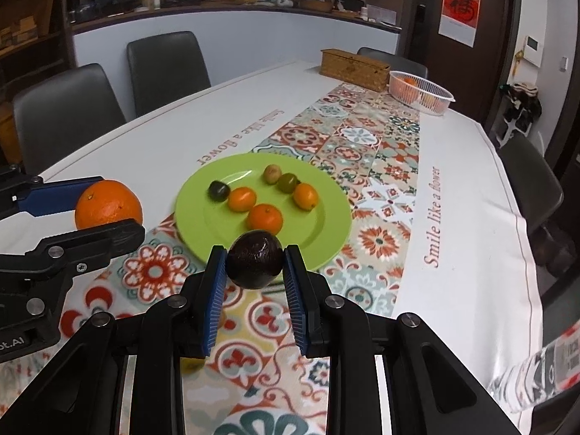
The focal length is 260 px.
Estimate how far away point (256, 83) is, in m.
0.760
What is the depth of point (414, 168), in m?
0.438
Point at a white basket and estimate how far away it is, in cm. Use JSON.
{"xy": [427, 97], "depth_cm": 66.9}
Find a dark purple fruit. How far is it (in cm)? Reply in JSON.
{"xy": [254, 261], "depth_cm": 10.9}
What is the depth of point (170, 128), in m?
0.511
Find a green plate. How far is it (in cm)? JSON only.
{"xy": [205, 222], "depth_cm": 30.5}
